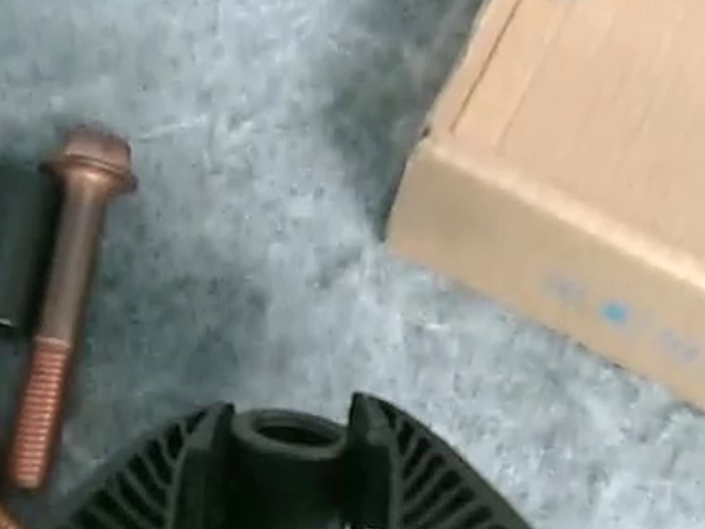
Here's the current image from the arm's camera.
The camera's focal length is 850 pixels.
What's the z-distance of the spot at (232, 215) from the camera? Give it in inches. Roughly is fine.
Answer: 7 inches
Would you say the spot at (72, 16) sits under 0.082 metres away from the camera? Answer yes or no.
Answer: no
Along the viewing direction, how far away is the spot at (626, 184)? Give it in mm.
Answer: 194 millimetres
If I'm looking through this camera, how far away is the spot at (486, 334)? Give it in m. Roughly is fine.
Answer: 0.18 metres
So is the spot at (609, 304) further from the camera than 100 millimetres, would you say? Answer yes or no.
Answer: yes
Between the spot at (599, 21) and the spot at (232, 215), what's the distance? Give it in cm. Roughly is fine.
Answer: 10 centimetres
